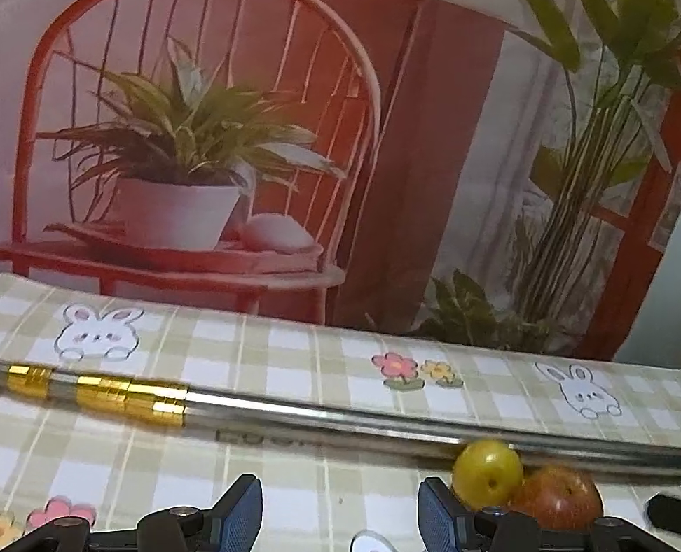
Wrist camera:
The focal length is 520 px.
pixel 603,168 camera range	647 mm.
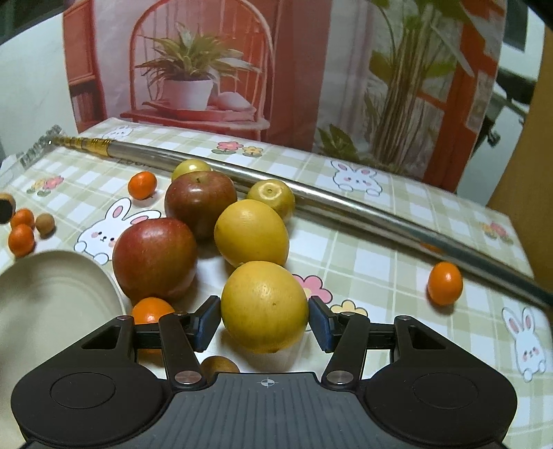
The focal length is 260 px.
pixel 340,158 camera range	582 mm.
